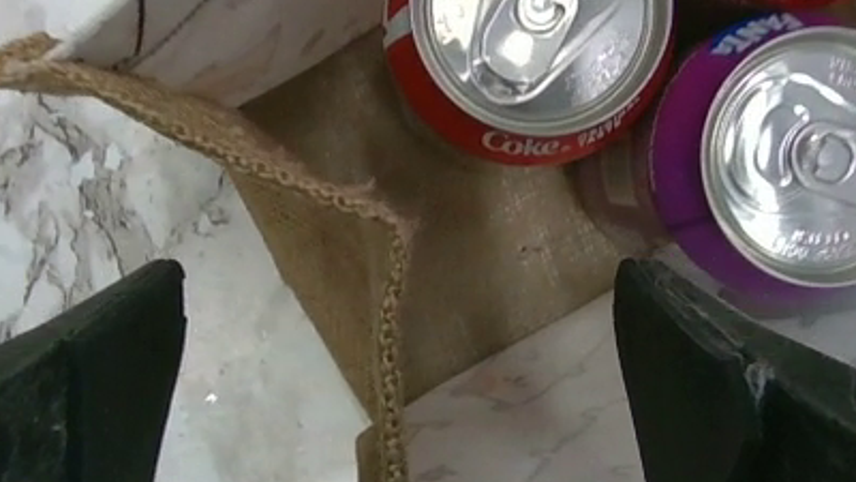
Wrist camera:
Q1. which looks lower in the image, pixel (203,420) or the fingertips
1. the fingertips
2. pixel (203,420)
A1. 2.

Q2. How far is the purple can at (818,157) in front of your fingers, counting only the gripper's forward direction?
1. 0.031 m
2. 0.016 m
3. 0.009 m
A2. 1.

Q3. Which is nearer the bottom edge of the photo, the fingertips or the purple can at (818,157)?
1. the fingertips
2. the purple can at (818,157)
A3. 1.

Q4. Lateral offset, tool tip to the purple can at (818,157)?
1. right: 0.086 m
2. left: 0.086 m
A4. 1.

